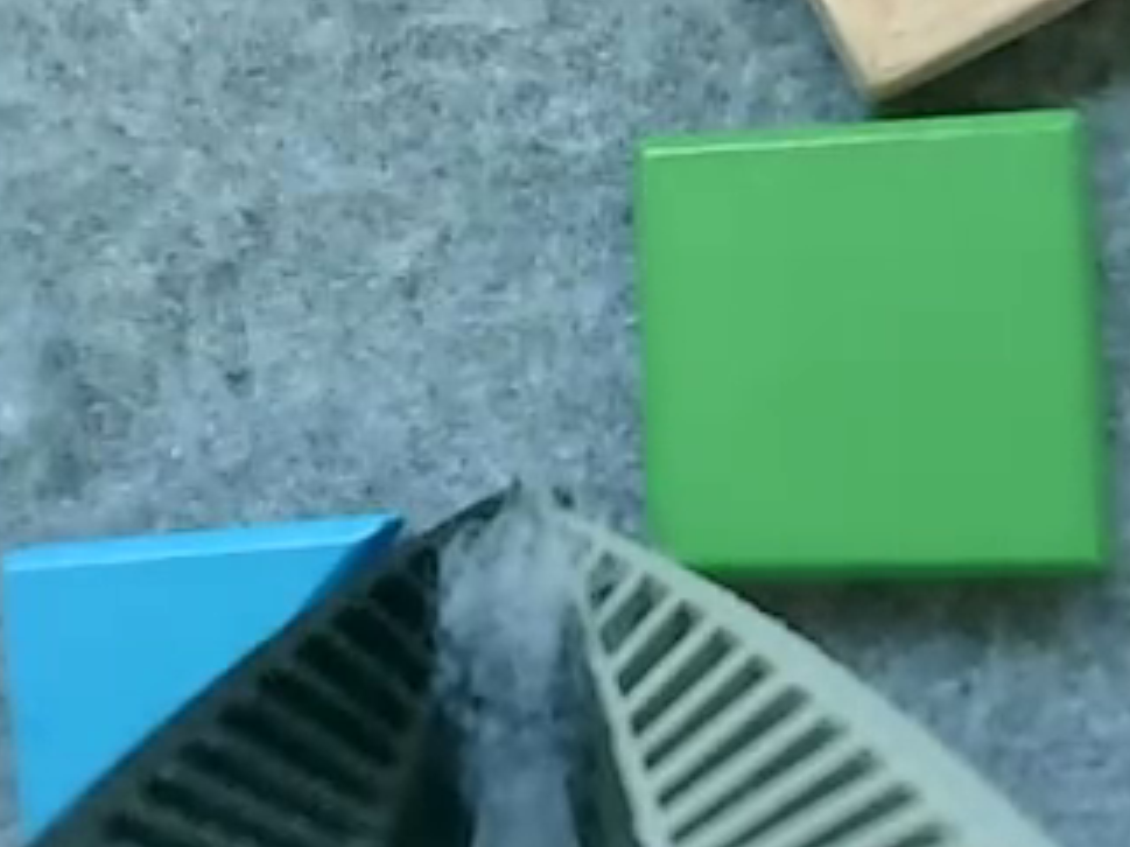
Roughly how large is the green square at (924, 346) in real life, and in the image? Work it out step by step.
Real size ≈ 3.4 cm
Edges: (644, 360), (1095, 339)
Size in pixels = √((1095 − 644)² + (360 − 339)²) = 451 px
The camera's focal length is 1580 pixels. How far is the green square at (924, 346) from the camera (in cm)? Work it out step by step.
Distance = focal length × real size ÷ size in pixels = 1580 × 3.4 ÷ 451 = 11.9 cm
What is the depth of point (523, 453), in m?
0.134
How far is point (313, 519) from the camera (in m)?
0.137
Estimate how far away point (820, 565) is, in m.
0.120
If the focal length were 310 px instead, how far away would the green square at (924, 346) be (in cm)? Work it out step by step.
Distance = focal length × real size ÷ size in pixels = 310 × 3.4 ÷ 451 = 2.3 cm
